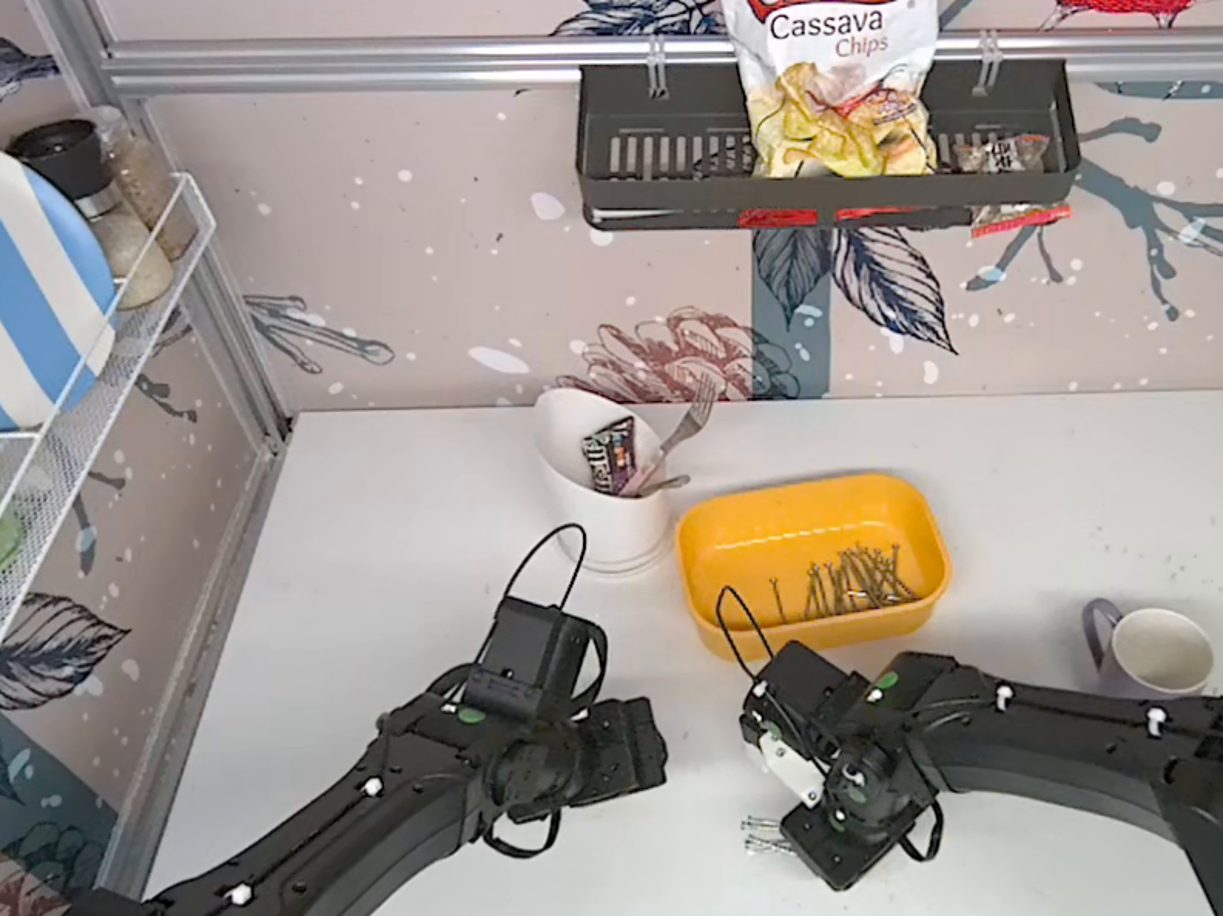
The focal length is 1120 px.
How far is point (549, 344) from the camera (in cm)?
122.4
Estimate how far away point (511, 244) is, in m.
1.137
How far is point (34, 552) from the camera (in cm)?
71.8
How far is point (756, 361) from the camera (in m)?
1.242
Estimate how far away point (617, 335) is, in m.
1.217
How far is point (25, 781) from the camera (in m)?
0.879
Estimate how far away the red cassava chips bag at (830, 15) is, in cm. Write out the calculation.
Edge pixels: (725, 15), (936, 15)
Actual span ≈ 15.9 cm
Span in the image = 936 − 725 = 211 px
Distance = focal length × actual span ÷ span in the image = 1120 × 15.9 ÷ 211 = 84.4 cm
